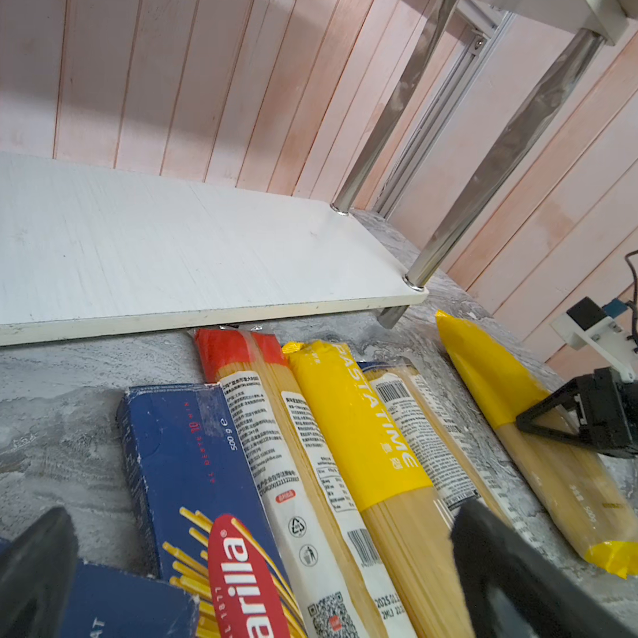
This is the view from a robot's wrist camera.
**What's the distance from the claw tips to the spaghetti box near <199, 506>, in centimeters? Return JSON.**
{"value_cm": 13.6}

